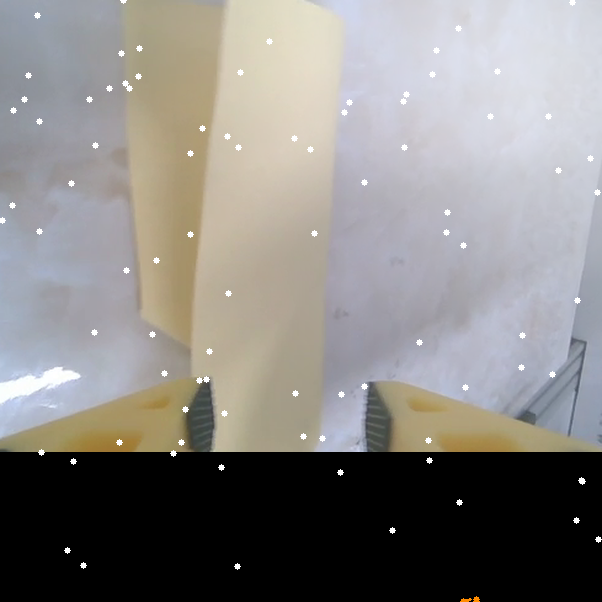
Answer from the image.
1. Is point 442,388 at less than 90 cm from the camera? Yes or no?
Yes
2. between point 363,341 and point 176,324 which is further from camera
I think point 363,341.
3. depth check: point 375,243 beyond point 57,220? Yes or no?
Yes
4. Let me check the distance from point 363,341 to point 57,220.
Somewhere around 18.5 cm.
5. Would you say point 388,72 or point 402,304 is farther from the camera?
Point 402,304, I'd say.
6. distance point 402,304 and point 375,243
5.5 cm or so.
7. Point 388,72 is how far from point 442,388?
24.2 cm
